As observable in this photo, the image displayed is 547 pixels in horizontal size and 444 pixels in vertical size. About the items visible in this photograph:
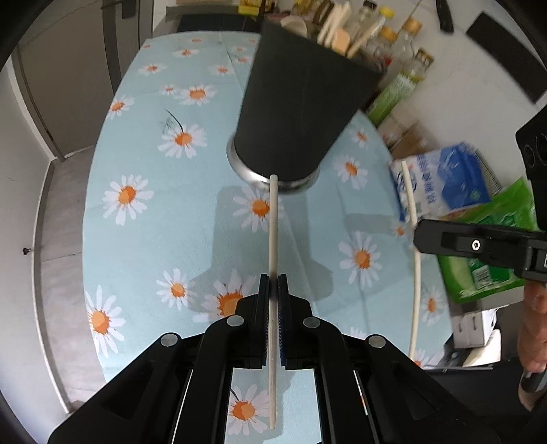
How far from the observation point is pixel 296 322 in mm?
81

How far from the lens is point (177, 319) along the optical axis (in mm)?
159

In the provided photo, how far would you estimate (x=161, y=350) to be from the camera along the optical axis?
0.188ft

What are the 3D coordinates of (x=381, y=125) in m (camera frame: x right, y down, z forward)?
(0.202, -0.197, 0.332)

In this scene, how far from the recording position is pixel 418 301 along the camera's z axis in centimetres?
11.4

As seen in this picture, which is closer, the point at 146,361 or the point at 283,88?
the point at 146,361

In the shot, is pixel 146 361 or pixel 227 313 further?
pixel 227 313

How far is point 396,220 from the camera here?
276mm

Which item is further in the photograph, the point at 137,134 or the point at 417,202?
the point at 417,202

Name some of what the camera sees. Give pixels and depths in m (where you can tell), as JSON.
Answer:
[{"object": "green package", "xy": [464, 280]}, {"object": "black utensil cup", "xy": [301, 102], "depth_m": 0.134}, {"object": "pale chopstick", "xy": [272, 239], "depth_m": 0.133}]

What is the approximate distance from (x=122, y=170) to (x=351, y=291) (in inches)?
11.60

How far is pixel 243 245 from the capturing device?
0.20 metres

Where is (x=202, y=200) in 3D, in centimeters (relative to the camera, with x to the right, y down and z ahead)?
(-7.4, -2.9, 20.7)

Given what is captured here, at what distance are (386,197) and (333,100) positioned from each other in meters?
0.21

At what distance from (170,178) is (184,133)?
7.3cm

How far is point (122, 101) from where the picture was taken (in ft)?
0.74

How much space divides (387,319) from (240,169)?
249mm

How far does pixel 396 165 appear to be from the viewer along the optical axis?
297mm
